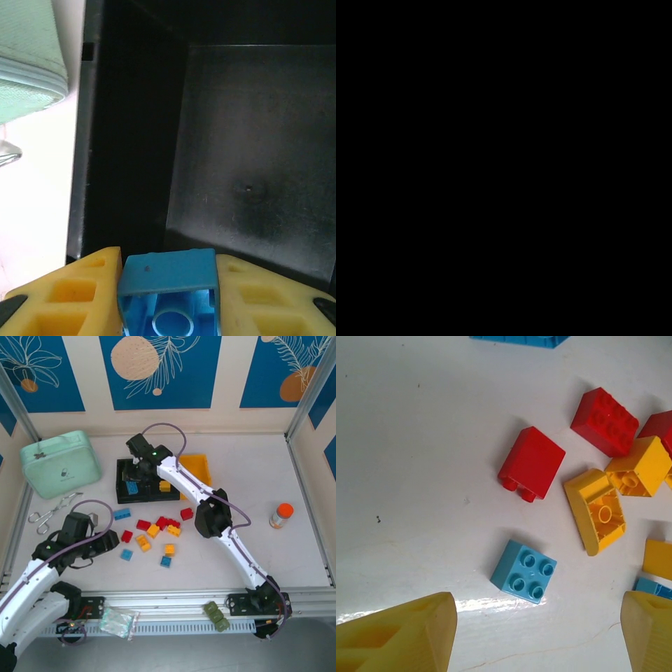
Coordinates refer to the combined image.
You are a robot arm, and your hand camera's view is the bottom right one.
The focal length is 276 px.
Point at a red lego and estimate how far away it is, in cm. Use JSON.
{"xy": [531, 463], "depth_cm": 17.9}
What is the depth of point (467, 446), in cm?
17.3
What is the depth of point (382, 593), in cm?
15.3
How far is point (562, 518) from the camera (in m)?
0.214
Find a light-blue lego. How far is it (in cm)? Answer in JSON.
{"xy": [523, 571], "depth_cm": 17.7}
